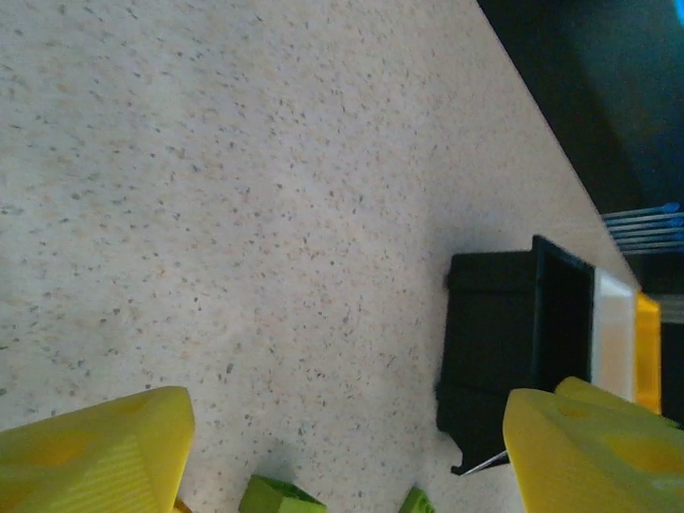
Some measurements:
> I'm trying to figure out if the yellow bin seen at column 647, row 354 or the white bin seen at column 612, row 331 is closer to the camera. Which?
The white bin.
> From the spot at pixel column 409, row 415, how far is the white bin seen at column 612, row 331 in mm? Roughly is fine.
269 millimetres.
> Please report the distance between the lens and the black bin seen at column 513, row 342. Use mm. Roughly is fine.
296 millimetres.
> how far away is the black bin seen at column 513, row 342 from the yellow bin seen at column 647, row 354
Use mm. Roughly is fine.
350 millimetres.
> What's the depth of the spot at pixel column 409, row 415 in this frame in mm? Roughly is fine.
315 millimetres.
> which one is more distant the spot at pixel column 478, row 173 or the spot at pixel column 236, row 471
The spot at pixel column 478, row 173.
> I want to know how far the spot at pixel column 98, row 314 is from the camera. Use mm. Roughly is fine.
181 millimetres.
